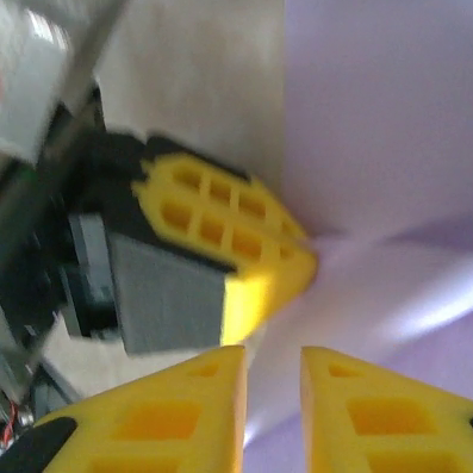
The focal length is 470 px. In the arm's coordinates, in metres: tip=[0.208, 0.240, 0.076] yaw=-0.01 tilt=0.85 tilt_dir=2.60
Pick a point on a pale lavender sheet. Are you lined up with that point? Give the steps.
Pale lavender sheet: at (460, 32)
Where the gripper would land if lowered straight down: (425, 302)
Gap right in the picture ≈ 0.010 m
Gap up in the picture ≈ 0.076 m
Picture right, in the arm's axes = (cos(yaw), sin(yaw)) = (cos(-0.01), sin(-0.01)) = (1.000, -0.010)
Picture up, in the arm's axes = (-sin(yaw), cos(yaw)) = (0.010, 1.000)
Move = gap right × picture right + gap up × picture up = 0.010 × (1.000, -0.010) + 0.076 × (0.010, 1.000) = (0.011, 0.076) m
Goal = tip + move = (0.208, 0.240) + (0.011, 0.076) = (0.219, 0.316) m
Distance to move = √(0.011² + 0.076²) = 0.077 m
Lined up (within 0.02 m)? 0.077 ≥ 0.02, so no
